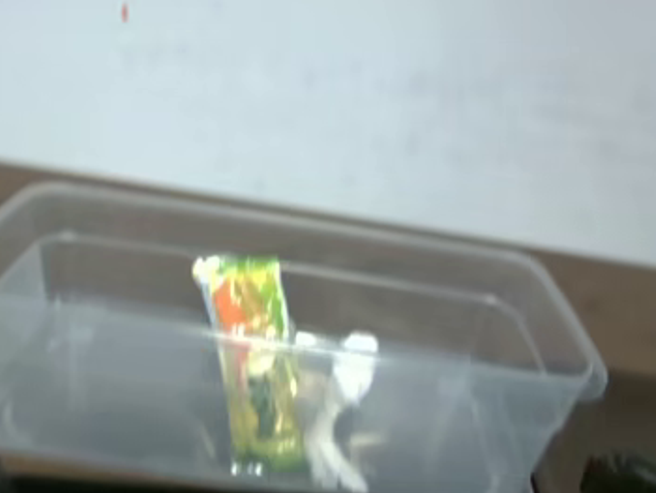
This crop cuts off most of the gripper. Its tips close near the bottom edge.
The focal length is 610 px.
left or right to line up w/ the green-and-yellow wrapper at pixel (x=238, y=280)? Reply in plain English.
I'm going with left.
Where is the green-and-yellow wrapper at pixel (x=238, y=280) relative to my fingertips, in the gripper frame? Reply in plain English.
Move the gripper 3.5 cm to the left, 9.9 cm down and 26.7 cm forward.
